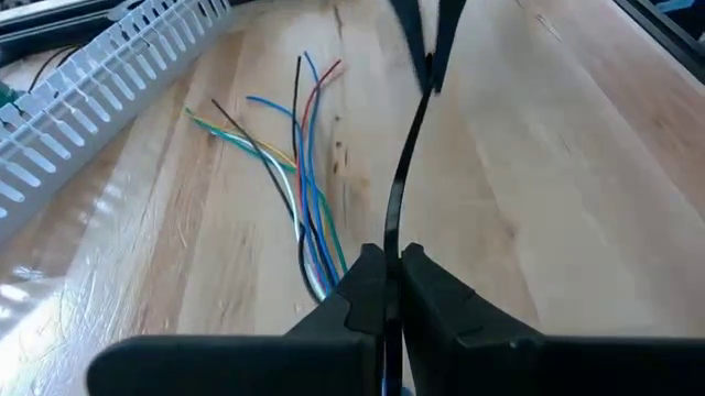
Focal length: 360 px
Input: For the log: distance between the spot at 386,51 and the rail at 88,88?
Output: approx. 24.6 cm
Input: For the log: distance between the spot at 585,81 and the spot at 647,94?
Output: approx. 3.6 cm
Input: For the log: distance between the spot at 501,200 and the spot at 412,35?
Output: approx. 12.0 cm
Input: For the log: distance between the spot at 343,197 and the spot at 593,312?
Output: approx. 14.2 cm
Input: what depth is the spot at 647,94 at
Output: approx. 22.6 cm
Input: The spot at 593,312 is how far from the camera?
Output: approx. 16.1 cm
